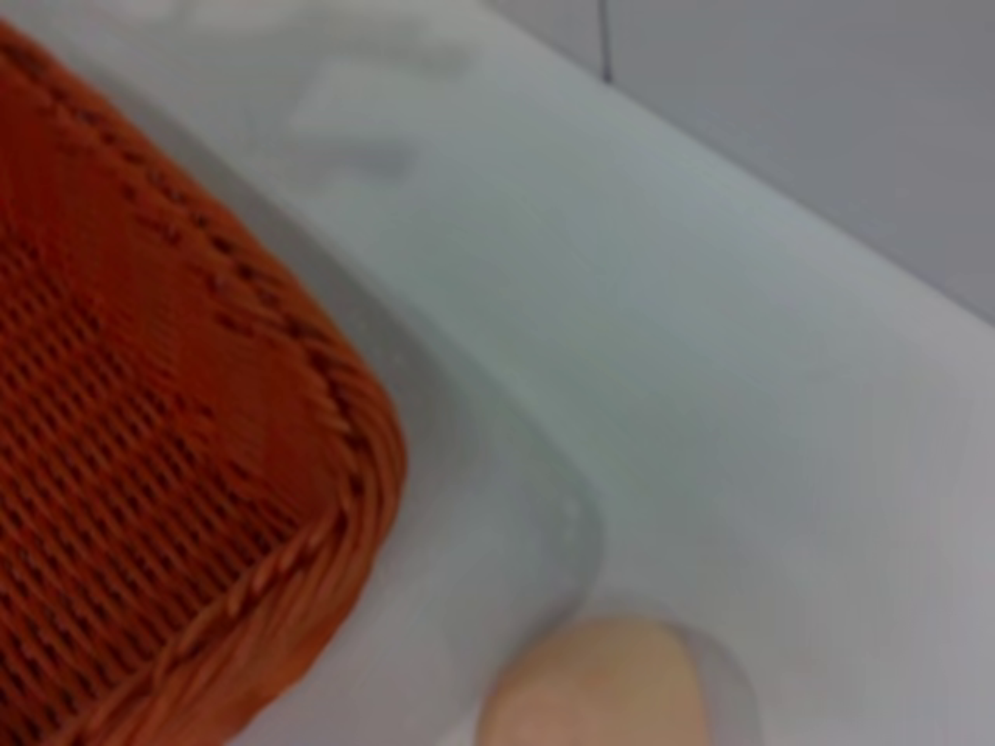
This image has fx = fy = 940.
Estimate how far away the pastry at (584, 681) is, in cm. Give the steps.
Real size ≈ 5.4 cm
Endpoints: (498, 681), (698, 681)
Apparent size = 698 - 498 = 200 px
Depth = focal length * real size / apparent size = 940 * 5.4 / 200 = 25.4 cm
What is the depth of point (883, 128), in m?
0.27
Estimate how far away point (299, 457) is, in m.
0.26
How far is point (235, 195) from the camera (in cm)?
35.3
